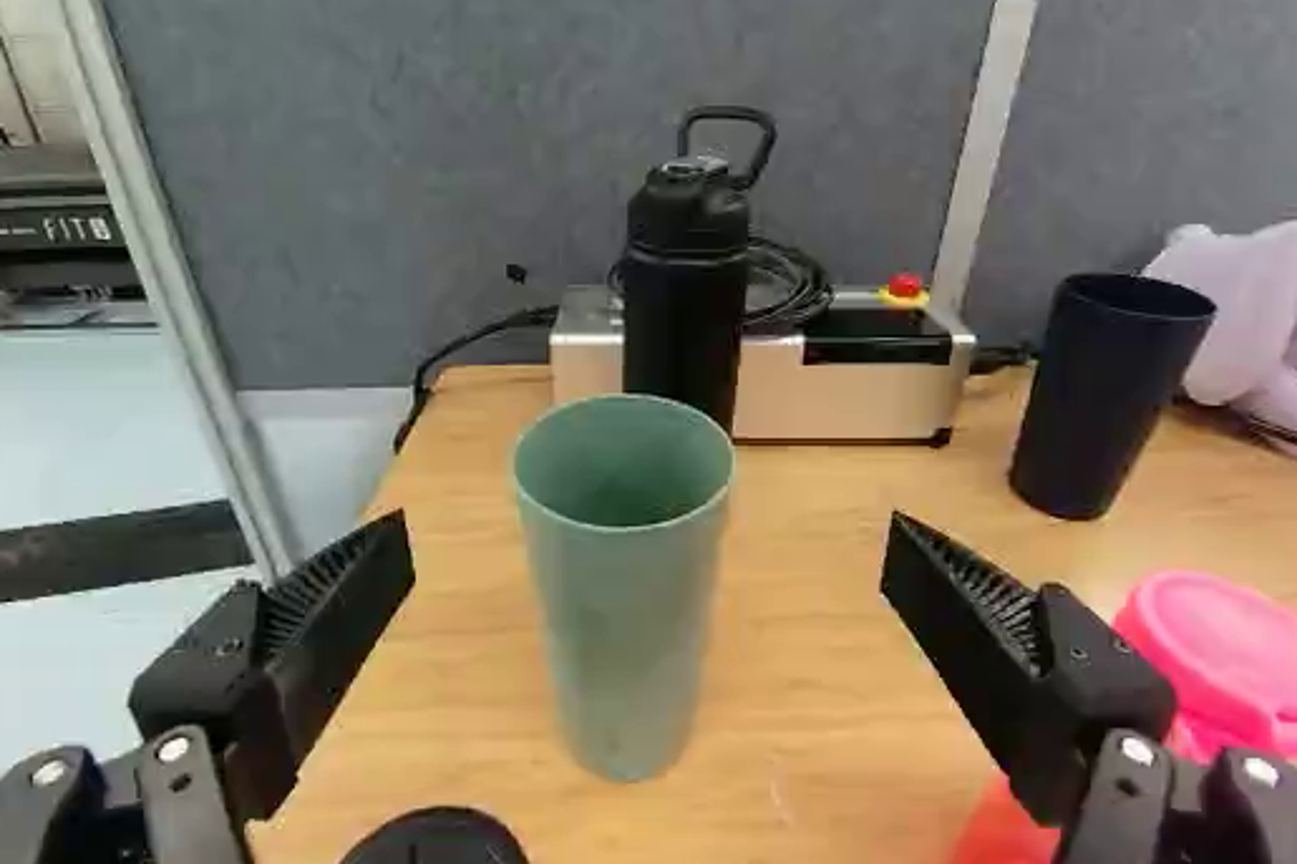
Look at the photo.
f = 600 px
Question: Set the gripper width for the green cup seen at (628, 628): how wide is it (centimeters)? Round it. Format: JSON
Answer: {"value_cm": 7}

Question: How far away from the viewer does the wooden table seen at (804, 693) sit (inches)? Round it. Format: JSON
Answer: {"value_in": 13}

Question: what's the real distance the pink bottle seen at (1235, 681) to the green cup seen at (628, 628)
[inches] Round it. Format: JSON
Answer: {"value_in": 7}

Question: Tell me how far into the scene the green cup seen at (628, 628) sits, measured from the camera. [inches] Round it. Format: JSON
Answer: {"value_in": 9}

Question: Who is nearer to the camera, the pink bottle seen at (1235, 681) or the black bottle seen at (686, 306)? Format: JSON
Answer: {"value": "pink bottle"}

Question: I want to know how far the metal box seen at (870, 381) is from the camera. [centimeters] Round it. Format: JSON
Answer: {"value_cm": 50}

